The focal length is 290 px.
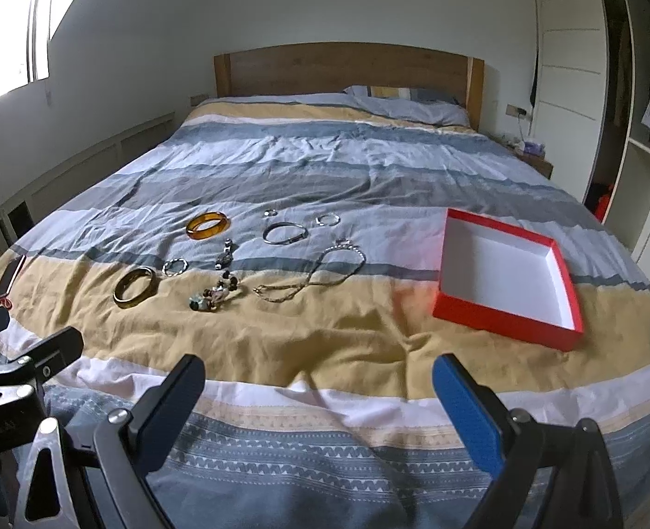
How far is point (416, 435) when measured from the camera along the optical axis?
0.184 metres

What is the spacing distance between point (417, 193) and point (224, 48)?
1.921 metres

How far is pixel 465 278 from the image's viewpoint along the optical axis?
35.8 centimetres

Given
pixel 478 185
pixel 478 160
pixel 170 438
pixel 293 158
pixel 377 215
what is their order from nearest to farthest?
pixel 170 438 → pixel 377 215 → pixel 478 185 → pixel 293 158 → pixel 478 160

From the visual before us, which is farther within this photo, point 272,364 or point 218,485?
point 272,364

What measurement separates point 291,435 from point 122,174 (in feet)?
3.374

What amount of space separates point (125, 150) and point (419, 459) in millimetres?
2095

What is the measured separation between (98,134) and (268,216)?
1581 mm

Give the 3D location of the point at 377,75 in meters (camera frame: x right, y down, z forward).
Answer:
(0.351, -1.236, 1.547)

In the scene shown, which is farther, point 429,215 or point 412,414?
point 429,215

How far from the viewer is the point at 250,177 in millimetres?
649

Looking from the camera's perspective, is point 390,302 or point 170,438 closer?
point 170,438

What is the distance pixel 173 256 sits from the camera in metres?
0.404

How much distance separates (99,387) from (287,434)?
217 millimetres

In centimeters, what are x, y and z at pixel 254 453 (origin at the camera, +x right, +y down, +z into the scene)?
(-4.9, 13.2, 16.3)

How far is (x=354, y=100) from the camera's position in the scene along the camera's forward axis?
4.728ft

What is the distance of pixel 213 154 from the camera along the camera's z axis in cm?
85.4

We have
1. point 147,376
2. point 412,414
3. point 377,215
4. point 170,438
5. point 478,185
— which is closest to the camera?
point 170,438

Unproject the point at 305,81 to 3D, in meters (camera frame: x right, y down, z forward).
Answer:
(-0.123, -1.225, 1.620)

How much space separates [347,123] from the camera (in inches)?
48.16

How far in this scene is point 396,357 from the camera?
270mm

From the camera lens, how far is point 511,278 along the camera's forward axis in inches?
13.96

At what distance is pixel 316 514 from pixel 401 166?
0.761 meters
